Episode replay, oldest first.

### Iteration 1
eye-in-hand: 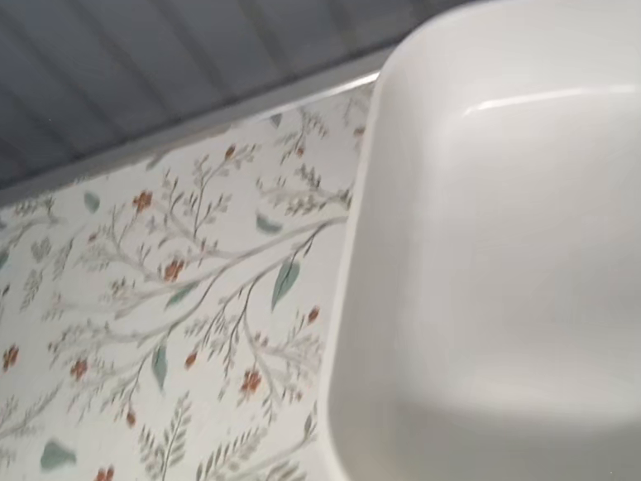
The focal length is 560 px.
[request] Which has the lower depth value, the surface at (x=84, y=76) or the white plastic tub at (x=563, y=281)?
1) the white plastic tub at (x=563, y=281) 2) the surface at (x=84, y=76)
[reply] 1
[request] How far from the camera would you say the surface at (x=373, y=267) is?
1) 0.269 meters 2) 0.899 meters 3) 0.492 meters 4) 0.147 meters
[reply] 1

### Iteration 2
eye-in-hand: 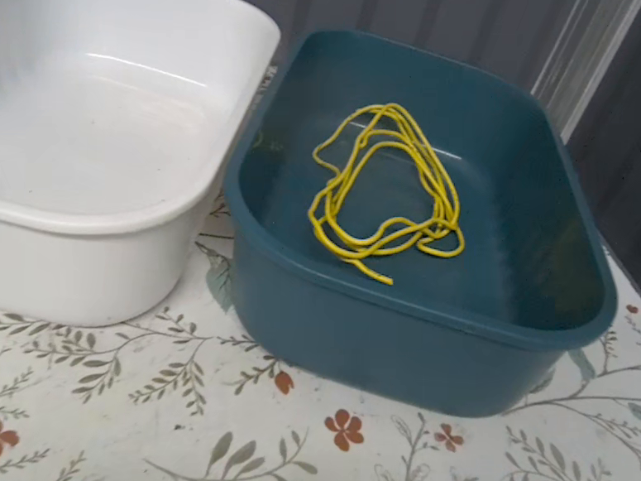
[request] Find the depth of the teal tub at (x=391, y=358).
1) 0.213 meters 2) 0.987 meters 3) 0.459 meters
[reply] 1
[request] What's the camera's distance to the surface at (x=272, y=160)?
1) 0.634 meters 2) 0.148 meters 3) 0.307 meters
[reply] 3
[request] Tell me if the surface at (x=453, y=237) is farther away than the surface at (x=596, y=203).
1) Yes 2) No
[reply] 2
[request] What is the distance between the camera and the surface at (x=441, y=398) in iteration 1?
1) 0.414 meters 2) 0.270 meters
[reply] 2
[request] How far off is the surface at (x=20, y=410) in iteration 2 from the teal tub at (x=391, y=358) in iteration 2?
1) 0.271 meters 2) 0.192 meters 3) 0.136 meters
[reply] 3

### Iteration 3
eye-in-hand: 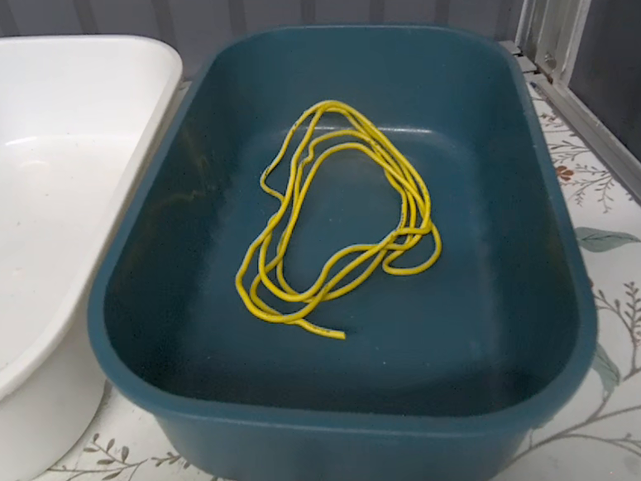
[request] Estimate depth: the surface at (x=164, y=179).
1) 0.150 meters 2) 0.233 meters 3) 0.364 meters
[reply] 2
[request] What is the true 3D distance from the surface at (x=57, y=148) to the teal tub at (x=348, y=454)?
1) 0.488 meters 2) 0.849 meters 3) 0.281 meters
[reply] 3
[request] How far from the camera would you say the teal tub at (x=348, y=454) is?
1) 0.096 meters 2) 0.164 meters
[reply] 2
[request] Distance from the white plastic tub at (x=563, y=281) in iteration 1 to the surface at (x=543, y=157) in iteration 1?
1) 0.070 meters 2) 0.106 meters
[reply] 1
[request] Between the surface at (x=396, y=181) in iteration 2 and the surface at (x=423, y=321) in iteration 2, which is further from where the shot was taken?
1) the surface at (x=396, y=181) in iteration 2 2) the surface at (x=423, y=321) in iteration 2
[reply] 1
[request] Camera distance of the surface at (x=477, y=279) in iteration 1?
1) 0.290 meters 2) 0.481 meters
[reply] 1
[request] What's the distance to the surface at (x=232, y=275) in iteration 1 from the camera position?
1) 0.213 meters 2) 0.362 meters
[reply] 2
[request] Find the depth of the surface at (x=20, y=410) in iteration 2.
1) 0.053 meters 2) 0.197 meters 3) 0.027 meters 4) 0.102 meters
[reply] 2
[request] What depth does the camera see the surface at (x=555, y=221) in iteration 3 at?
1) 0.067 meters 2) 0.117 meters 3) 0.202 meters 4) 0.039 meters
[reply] 3
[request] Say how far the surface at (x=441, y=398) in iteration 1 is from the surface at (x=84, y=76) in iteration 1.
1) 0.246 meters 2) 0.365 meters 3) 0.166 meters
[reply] 2
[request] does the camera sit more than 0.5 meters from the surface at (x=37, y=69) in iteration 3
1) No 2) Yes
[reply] 1
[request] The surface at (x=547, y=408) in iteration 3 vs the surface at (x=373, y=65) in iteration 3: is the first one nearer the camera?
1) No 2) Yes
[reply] 2
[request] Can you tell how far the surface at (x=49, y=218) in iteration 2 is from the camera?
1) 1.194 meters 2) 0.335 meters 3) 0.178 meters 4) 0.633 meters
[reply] 3
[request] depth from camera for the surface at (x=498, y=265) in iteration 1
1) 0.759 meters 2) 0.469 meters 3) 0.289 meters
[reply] 3
